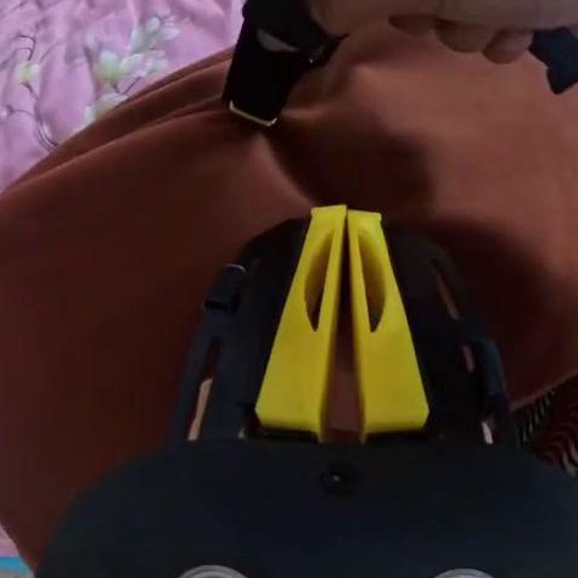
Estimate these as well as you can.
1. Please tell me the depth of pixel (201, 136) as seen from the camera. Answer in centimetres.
15.8 cm
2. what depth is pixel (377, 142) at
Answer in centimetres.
15.5 cm
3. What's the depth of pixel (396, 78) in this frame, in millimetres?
164 mm
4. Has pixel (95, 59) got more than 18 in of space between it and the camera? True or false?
false
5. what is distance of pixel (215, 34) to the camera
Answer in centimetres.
19.1 cm
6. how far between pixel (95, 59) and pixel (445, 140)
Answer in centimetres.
24.8 cm
